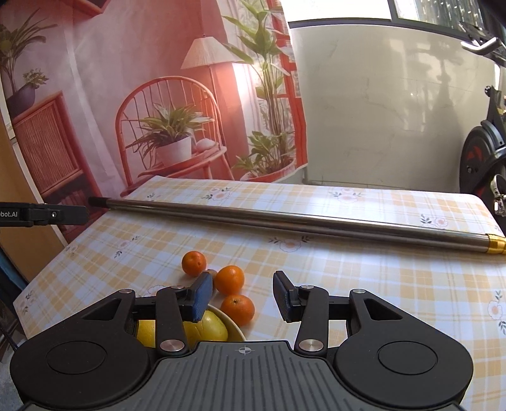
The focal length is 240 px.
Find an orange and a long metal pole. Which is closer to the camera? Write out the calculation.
Orange: pixel (237, 307), depth ≈ 24.0 cm
Long metal pole: pixel (276, 220), depth ≈ 36.6 cm
Depths: 24.0 < 36.6
Closer: orange
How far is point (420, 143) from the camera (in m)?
1.009
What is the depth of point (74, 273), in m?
0.380
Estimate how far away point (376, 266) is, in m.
0.271
